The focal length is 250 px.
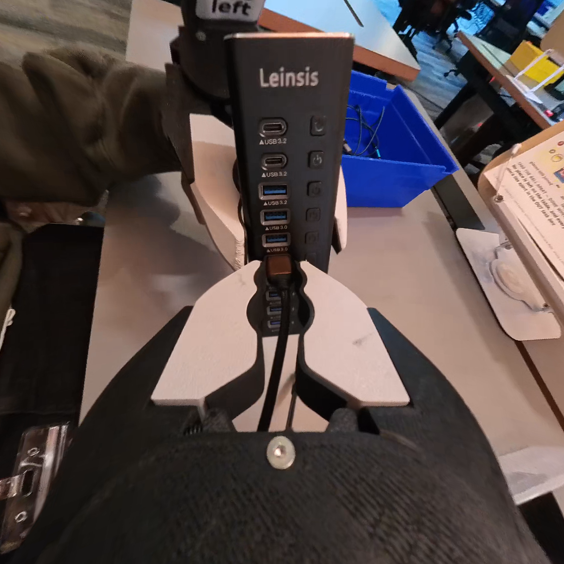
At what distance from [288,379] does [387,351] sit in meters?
0.200

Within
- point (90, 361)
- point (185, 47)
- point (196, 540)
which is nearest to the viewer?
point (196, 540)

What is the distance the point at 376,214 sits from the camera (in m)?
0.434

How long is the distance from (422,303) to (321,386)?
0.365 meters

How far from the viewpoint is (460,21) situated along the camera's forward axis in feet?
14.347

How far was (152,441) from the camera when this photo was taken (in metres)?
0.055

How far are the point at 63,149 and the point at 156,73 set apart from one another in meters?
0.094

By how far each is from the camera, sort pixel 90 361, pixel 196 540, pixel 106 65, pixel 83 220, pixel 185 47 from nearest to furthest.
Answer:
pixel 196 540, pixel 185 47, pixel 106 65, pixel 90 361, pixel 83 220

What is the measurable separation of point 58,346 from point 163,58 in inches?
18.89

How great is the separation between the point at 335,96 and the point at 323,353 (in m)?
0.101

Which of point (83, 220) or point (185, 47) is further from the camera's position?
point (83, 220)

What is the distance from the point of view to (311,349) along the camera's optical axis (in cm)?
7.7

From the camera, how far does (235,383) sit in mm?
70

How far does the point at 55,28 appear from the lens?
1.383 meters

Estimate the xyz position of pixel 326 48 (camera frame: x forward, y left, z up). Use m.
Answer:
(0.091, -0.017, 0.086)

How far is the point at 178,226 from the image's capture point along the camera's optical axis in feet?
0.958

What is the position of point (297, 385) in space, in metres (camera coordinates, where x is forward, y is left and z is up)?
(0.081, -0.005, -0.034)

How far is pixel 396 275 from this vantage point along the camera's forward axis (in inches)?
15.11

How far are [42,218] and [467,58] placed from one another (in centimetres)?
250.7

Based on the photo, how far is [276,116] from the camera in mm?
102

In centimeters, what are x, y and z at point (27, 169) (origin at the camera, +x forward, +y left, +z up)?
(19.6, 20.2, 8.9)

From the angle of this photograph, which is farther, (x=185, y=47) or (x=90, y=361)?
(x=90, y=361)

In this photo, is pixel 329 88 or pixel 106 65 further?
pixel 106 65
